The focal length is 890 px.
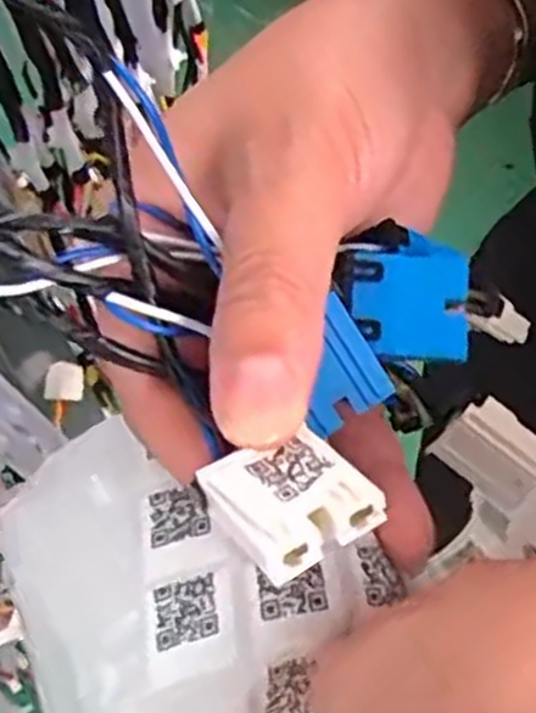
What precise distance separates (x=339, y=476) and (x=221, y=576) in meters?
0.040

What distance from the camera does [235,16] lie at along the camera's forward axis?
2056 mm

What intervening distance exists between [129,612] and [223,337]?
59 mm

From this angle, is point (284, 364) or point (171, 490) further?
point (171, 490)

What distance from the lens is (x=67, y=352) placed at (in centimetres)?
64.5

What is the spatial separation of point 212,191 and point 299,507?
0.073m

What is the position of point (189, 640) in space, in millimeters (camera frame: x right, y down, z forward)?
(-14, 53, 179)

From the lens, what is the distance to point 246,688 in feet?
0.560

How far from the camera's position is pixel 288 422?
0.543 ft

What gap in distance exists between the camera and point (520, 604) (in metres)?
0.129

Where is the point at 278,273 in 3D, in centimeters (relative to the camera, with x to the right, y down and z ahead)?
(0.2, -1.6, 16.9)

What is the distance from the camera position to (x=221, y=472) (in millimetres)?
163

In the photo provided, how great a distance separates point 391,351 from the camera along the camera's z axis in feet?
0.630

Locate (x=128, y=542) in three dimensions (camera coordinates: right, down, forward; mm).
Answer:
(-28, 38, 194)

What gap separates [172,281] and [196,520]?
50 millimetres

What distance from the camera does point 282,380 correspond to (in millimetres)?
166

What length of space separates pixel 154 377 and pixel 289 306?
0.114 feet

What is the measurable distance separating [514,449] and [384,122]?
3.23 inches

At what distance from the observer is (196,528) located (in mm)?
191
